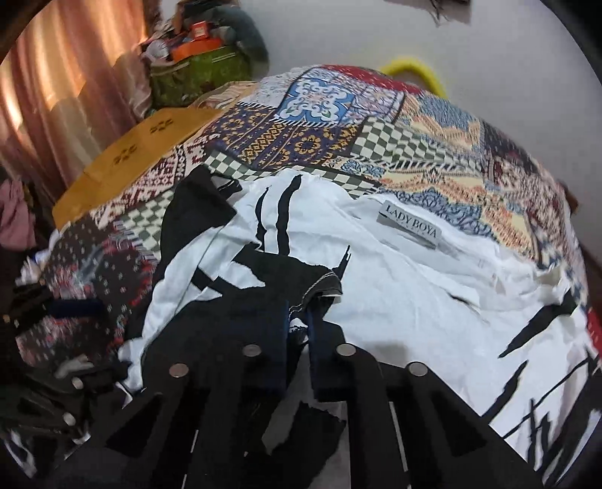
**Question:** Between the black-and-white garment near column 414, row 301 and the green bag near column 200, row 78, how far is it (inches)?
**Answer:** 55.3 in

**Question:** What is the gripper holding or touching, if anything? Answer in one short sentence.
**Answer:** The gripper is touching the black-and-white fabric.

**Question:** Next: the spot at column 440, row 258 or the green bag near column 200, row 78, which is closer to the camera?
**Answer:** the spot at column 440, row 258

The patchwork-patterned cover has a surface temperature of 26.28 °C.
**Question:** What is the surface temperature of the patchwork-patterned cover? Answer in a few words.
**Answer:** 26.28 °C

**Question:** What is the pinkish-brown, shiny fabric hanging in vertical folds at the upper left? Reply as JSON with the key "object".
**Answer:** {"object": "curtain"}

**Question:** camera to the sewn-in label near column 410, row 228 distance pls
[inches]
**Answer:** 5.6 in

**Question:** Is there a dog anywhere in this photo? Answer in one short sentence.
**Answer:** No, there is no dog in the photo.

